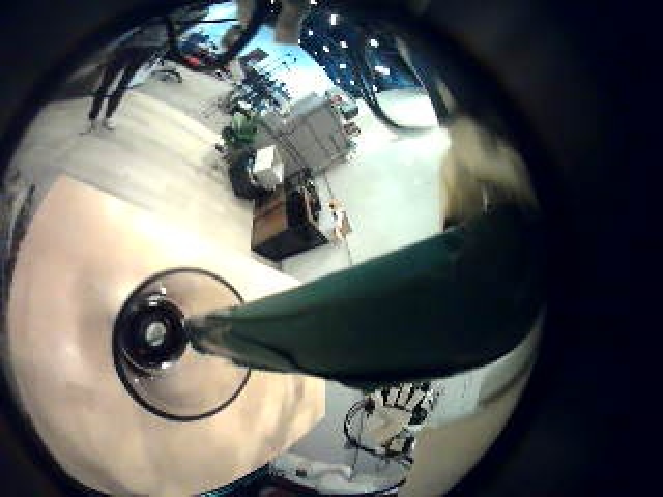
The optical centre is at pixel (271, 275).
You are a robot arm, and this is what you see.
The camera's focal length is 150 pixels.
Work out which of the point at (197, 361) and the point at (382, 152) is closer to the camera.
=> point at (197, 361)
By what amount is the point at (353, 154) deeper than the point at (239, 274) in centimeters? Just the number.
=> 107.9
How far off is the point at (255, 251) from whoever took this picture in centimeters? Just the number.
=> 171.2
